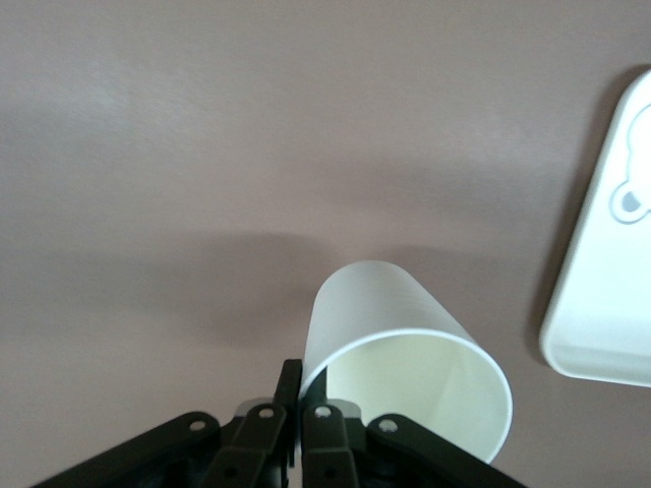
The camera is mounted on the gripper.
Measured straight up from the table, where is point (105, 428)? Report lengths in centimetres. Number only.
0.0
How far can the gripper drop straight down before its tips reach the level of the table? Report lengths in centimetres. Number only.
11.3
